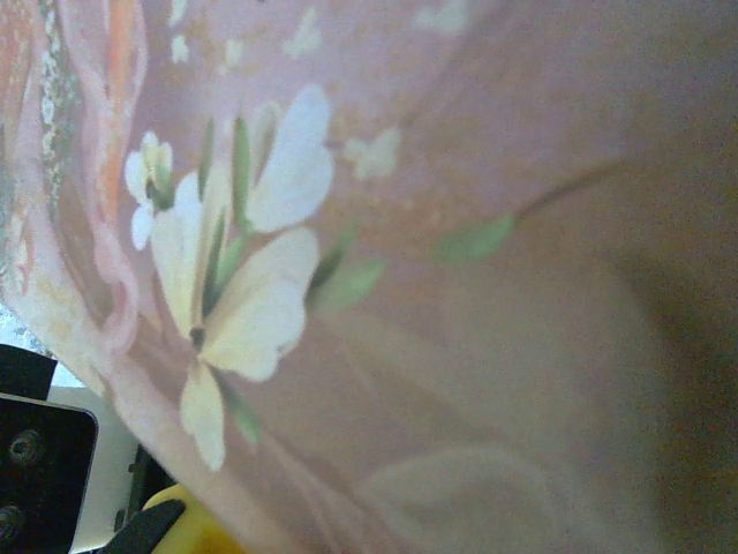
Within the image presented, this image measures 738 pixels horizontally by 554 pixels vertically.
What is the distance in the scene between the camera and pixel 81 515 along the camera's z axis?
0.13m

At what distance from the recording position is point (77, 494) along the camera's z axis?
0.13m

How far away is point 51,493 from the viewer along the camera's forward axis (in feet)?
0.39

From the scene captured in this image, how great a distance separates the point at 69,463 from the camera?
0.411ft

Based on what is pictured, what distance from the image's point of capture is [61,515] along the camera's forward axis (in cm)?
12.1
